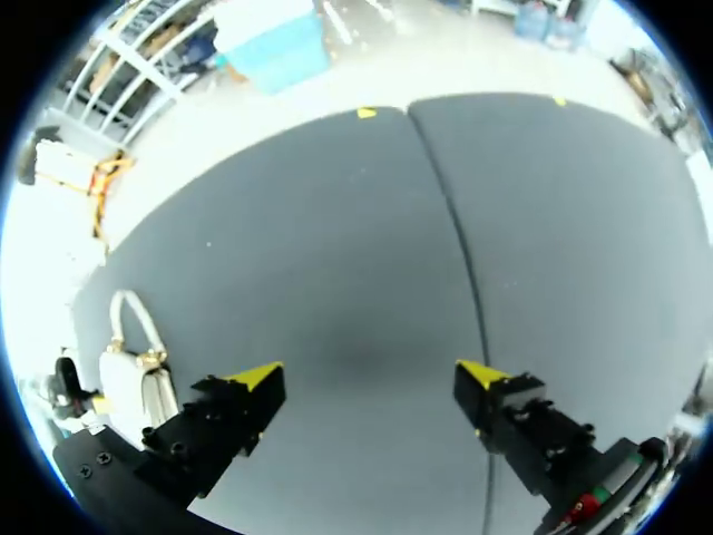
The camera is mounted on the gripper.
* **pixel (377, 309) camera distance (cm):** 17.9
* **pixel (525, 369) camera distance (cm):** 15.8
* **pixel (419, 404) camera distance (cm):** 16.8
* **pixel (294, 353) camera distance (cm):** 18.4
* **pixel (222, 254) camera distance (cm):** 20.2
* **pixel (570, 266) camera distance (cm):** 15.8
